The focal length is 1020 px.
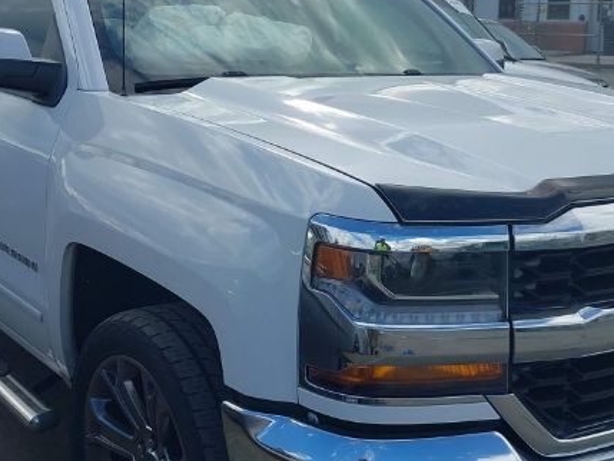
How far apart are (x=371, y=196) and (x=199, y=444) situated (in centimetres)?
76

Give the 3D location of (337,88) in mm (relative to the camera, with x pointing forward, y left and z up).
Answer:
(3278, -97, 459)

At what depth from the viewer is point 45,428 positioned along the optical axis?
131 inches

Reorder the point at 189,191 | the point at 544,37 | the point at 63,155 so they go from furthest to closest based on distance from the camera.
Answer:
the point at 544,37
the point at 63,155
the point at 189,191

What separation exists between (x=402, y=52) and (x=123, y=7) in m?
1.16

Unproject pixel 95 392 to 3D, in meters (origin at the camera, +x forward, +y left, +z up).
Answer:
(2.98, 0.62, -0.47)

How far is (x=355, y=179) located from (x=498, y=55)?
2.67 m

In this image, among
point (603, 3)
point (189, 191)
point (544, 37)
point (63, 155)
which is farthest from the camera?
point (544, 37)

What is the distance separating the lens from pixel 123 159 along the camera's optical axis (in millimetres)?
2885

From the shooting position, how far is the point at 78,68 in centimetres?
324

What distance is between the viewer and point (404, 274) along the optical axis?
2147 millimetres

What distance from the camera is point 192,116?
2775 millimetres

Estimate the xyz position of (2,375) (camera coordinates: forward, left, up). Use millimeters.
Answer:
(3669, 1091, -520)

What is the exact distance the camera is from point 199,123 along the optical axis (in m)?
2.71

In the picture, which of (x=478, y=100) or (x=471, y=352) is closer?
(x=471, y=352)

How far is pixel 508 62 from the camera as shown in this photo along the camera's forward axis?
752 centimetres

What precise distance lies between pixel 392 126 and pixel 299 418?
87 cm

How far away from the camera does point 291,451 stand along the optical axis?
2196 mm

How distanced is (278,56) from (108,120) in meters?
0.78

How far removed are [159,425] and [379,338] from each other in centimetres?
86

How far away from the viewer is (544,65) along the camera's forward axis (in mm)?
9344

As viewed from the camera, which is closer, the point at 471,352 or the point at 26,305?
the point at 471,352
